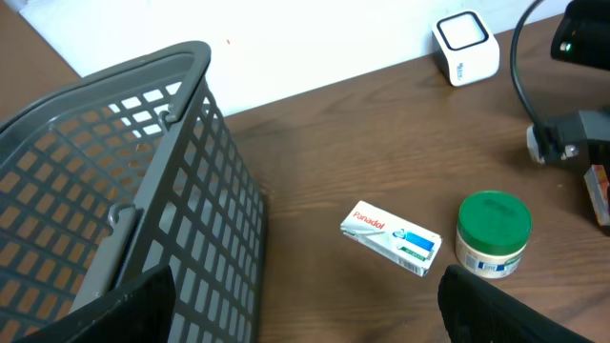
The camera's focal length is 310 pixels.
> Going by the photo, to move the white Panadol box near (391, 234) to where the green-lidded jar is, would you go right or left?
right
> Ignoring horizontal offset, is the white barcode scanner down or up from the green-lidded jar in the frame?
up
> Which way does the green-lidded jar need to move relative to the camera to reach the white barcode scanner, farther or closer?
farther
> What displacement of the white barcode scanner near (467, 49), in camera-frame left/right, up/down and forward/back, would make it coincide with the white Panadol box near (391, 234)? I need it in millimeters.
left by 175; down by 295; back by 147
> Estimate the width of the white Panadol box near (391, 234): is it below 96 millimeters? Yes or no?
yes
